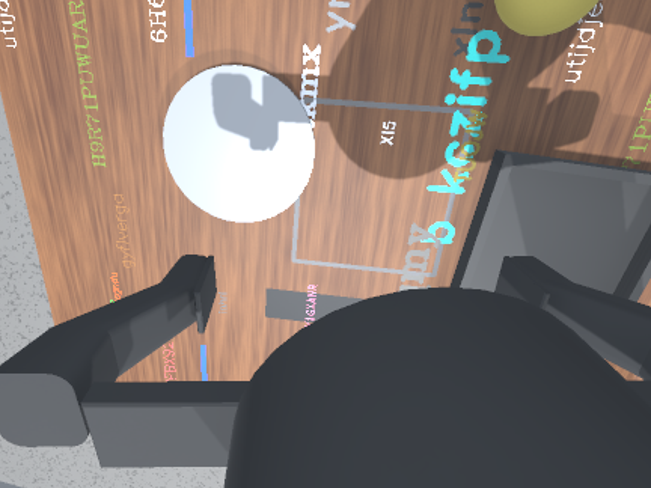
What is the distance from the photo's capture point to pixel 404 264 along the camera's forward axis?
0.236 metres

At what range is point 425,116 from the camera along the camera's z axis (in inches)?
7.97

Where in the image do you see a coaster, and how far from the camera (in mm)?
[238,143], 207 mm

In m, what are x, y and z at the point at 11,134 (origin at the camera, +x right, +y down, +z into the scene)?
(-0.186, -0.065, 0.213)

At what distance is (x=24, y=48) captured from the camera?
19.4 centimetres

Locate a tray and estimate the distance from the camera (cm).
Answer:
(574, 222), 21.9 cm

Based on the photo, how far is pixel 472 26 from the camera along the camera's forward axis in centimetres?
18.6

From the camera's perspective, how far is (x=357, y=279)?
241 millimetres

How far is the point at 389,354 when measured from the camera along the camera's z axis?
0.153 ft

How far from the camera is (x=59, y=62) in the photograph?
0.196 metres

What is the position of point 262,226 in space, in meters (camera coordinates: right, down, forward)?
(-0.038, -0.010, 0.230)

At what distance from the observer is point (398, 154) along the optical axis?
210mm
